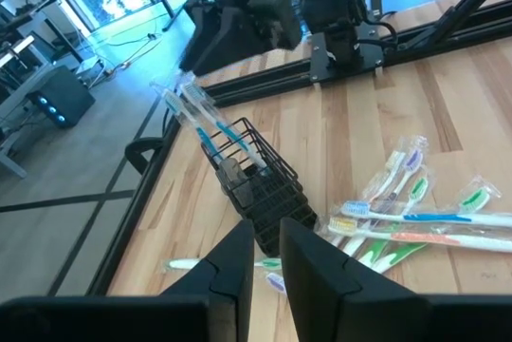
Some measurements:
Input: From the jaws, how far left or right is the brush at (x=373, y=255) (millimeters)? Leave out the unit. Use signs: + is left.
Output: -130
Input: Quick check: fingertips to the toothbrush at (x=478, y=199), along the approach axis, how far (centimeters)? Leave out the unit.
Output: 19.0
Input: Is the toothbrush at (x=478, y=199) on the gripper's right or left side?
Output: right
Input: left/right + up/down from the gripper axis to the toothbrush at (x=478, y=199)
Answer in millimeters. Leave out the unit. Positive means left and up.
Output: -234, -77
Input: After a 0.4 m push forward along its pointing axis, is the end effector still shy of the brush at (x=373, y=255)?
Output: no
